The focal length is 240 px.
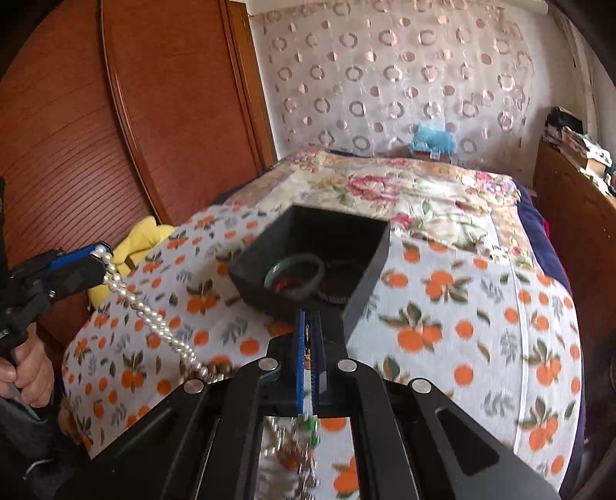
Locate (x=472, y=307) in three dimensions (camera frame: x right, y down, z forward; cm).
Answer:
(17.7, 5.1, 20.5)

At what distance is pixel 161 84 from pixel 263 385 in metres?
1.128

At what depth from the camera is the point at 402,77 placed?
4.369 ft

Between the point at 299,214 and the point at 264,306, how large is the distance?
0.125 m

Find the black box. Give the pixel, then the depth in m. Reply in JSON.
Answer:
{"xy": [369, 269], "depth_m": 0.202}

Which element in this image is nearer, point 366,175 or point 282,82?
point 366,175

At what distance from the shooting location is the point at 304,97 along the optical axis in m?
1.773

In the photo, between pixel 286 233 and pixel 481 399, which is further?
pixel 286 233

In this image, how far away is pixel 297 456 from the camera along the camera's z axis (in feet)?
0.456

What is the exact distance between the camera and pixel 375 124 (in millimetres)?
1708

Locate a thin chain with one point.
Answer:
[307,339]

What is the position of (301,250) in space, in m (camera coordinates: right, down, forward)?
(-0.007, -0.012, 0.312)

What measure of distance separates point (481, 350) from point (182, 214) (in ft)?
3.680

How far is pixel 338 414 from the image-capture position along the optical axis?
6.6 centimetres

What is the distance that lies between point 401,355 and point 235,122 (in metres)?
1.322

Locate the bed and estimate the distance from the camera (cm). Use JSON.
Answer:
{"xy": [461, 307], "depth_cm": 20.8}

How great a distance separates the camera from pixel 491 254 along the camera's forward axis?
20.69 inches

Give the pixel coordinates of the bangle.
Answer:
(295, 277)

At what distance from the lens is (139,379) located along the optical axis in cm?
20.2

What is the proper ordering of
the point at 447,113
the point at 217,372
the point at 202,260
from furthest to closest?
the point at 447,113 → the point at 202,260 → the point at 217,372

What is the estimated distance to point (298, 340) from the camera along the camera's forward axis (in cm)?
9.5
